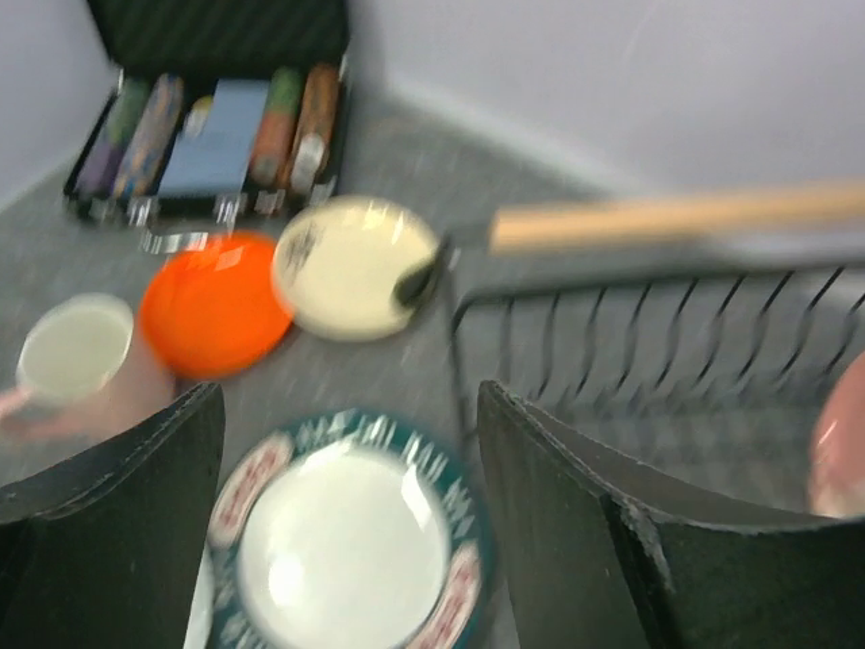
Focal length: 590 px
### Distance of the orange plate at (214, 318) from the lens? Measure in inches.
around 21.2 inches

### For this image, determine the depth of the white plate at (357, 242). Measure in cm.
around 55.9 centimetres

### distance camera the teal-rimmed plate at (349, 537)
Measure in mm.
around 416 millimetres

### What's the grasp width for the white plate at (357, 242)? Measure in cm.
around 11.5 centimetres

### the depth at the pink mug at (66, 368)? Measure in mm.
around 444 millimetres

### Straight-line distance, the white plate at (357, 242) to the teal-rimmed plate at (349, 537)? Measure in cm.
around 27.1 centimetres

